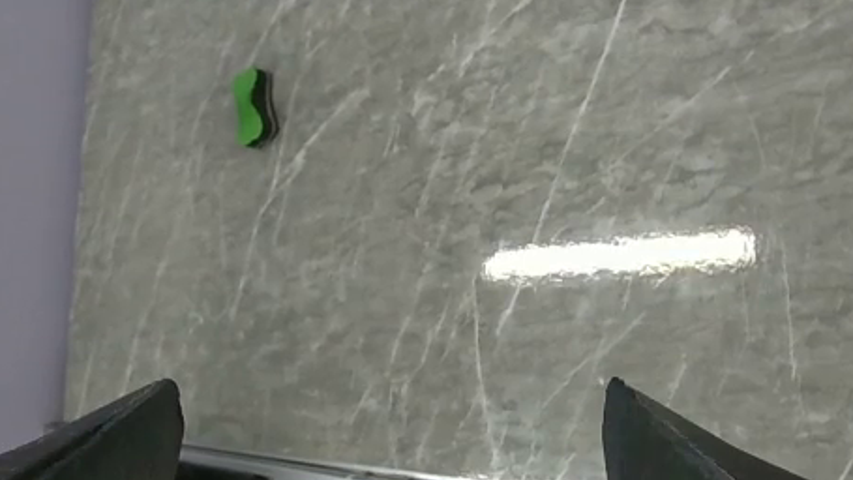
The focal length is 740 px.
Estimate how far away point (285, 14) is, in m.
0.695
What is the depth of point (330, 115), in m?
0.645
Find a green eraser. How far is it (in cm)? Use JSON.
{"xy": [255, 83], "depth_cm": 68.7}
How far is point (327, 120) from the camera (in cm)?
64.8
